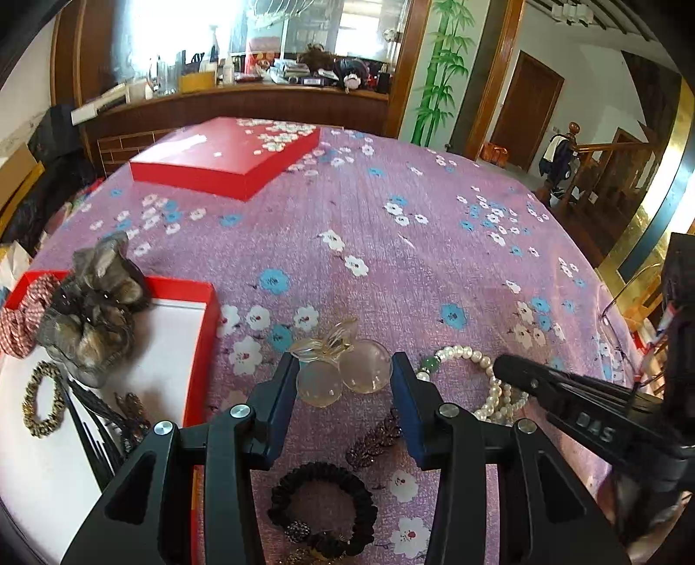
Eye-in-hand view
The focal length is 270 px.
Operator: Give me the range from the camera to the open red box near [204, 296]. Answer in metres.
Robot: 0.167 m.
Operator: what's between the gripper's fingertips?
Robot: a clear accessory with two round pieces
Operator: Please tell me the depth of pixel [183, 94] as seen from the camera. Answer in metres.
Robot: 0.480 m.
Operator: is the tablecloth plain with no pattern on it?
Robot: no, it has white and blue flowers on it.
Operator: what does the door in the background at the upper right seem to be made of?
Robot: brown wood
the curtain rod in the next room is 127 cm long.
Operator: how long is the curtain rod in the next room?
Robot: the curtain rod is 127 cm long.
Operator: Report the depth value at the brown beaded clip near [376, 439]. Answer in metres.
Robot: 0.139 m.
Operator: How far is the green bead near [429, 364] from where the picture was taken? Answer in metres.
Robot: 0.180 m.
